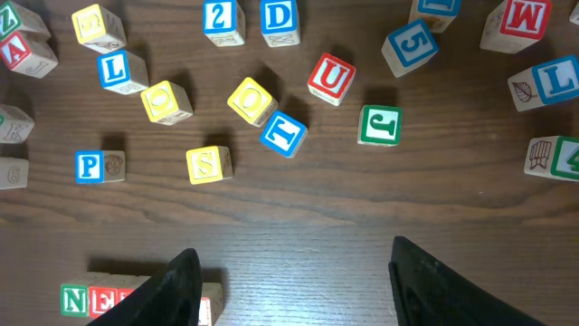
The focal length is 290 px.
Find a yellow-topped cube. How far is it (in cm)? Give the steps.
Location: (251, 102)
Endpoints: (241, 115), (264, 89)
Span in the image = √((264 - 241)² + (115 - 89)²) = 35 px
Actual span ≈ 2.9 cm
Distance = focal length × actual span / span in the image = 290 × 2.9 / 35 = 24.0 cm
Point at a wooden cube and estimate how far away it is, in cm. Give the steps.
Location: (99, 30)
Endpoints: (77, 36), (121, 22)
Span in the image = √((121 - 77)² + (36 - 22)²) = 46 px
Actual span ≈ 4.2 cm
Distance = focal length × actual span / span in the image = 290 × 4.2 / 46 = 26.5 cm
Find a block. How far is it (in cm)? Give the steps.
Location: (330, 81)
Endpoints: (322, 97), (341, 59)
Span in the image = √((341 - 322)² + (97 - 59)²) = 42 px
Actual span ≈ 3.4 cm
Distance = focal length × actual span / span in the image = 290 × 3.4 / 42 = 23.5 cm
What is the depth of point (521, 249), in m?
0.245
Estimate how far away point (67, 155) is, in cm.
31.0
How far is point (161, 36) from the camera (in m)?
0.293
